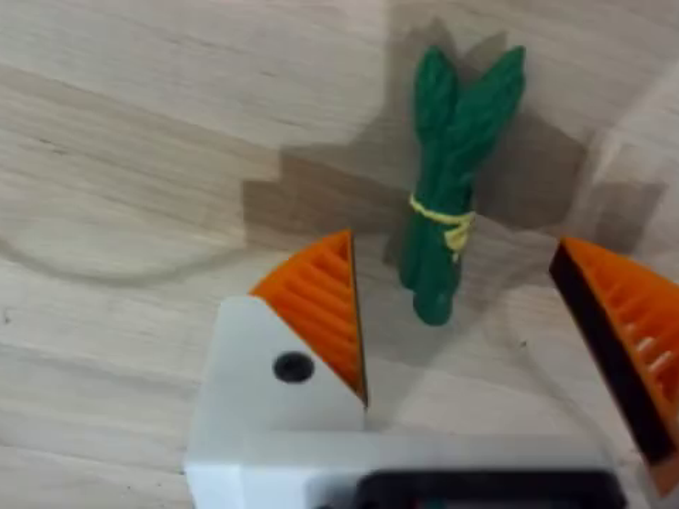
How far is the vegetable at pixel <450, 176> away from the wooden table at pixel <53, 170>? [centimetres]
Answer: approximately 14.2 cm
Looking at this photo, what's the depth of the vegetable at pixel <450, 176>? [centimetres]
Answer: approximately 17.0 cm
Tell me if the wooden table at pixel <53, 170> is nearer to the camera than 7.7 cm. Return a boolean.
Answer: false
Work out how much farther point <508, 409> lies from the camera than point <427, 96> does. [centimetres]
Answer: approximately 10.4 cm
